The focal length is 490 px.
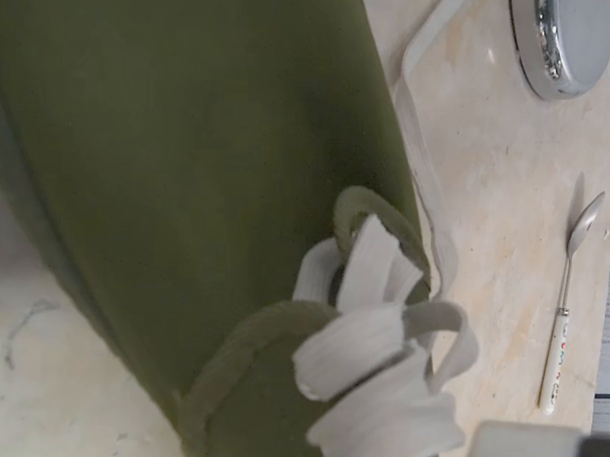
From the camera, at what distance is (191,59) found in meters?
0.110

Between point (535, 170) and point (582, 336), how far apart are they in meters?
0.242

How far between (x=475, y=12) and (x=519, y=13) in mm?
40

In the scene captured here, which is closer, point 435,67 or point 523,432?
point 523,432

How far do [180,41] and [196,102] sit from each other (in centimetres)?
1.1

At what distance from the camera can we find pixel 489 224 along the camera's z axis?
0.286 meters

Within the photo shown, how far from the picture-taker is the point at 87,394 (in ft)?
0.418

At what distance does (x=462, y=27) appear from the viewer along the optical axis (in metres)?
0.238

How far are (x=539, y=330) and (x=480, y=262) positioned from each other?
14.1 cm

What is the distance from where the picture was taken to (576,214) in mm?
402

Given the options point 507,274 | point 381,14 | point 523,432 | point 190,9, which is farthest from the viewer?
point 507,274

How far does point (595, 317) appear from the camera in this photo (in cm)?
50.0

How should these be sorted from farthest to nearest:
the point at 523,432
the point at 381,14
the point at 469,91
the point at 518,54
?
the point at 518,54
the point at 469,91
the point at 381,14
the point at 523,432

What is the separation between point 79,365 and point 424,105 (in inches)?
6.59

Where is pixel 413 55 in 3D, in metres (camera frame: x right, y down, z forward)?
(0.046, -0.066, 0.206)

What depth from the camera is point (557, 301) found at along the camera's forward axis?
39.7 cm

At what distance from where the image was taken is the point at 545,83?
0.292 meters

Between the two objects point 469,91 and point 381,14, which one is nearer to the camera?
point 381,14

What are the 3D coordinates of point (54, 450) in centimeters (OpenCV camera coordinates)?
(-6.1, 5.2, 12.3)

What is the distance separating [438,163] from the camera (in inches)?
9.26

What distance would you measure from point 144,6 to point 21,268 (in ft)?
0.194

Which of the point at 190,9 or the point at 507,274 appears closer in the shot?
the point at 190,9

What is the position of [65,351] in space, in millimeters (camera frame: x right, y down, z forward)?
(-57, 29, 123)
